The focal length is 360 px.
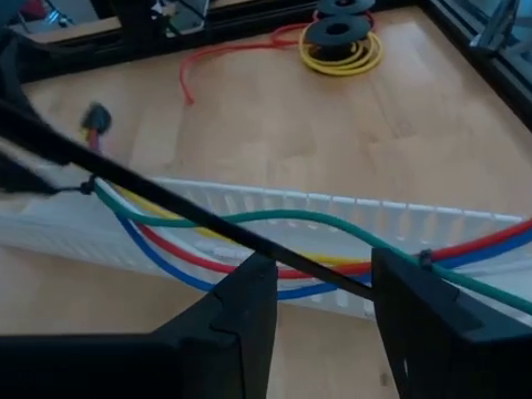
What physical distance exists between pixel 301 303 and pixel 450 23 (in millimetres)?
354

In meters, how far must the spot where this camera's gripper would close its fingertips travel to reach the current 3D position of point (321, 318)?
0.125

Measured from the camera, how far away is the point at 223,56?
0.478m

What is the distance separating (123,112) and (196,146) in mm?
126

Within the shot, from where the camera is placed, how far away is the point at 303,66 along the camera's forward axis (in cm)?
42.3

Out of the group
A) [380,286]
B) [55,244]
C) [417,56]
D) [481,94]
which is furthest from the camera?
[417,56]

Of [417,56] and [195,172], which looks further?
[417,56]

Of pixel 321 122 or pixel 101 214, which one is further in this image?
pixel 321 122

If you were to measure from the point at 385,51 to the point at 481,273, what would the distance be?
304mm

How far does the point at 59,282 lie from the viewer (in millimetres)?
275

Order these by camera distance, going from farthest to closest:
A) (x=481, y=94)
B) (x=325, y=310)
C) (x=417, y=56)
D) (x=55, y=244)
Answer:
(x=417, y=56) > (x=481, y=94) > (x=55, y=244) > (x=325, y=310)

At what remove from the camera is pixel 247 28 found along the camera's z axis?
480 mm

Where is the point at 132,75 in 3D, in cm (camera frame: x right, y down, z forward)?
(-17.8, -16.5, 49.0)

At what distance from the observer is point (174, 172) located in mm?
337

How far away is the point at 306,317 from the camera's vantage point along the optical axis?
222mm

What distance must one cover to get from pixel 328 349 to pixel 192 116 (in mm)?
286

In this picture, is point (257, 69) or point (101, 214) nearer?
point (101, 214)

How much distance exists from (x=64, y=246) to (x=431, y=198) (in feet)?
0.902

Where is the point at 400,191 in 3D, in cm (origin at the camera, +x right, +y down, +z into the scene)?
(10.3, -0.6, 27.1)

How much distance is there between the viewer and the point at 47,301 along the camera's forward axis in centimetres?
26.6

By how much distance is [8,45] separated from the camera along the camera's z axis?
0.682 feet

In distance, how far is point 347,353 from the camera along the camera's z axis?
0.662 feet

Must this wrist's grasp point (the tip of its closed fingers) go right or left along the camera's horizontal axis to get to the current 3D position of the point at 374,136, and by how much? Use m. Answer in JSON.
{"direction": "right", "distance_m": 0.082}

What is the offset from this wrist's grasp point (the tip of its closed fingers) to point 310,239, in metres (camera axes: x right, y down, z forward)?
(0.015, 0.009, 0.143)

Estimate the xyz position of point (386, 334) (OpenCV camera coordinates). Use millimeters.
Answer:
(30, 34, 88)

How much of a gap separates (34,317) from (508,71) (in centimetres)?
43.9

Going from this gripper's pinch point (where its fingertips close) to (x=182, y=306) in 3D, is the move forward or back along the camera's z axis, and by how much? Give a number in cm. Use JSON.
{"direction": "forward", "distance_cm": 13.2}
